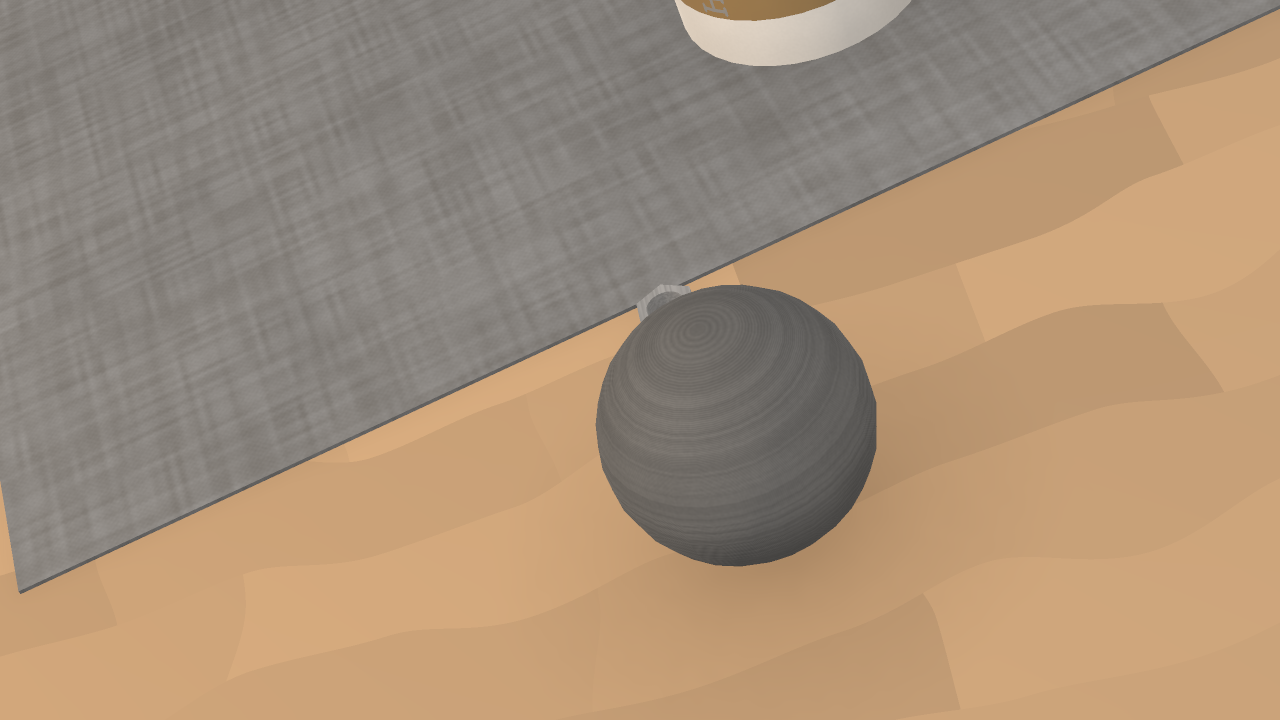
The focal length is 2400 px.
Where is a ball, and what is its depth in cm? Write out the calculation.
Pixel: (736, 425)
Edge pixels: (596, 426), (876, 426)
Size in the image = 876 - 596 = 280 px
Real size: about 5.5 cm
Depth = focal length * real size / size in the image = 2400 * 5.5 / 280 = 47.1 cm
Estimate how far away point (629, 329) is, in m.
0.556
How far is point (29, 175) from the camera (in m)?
0.671
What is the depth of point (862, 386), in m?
0.473
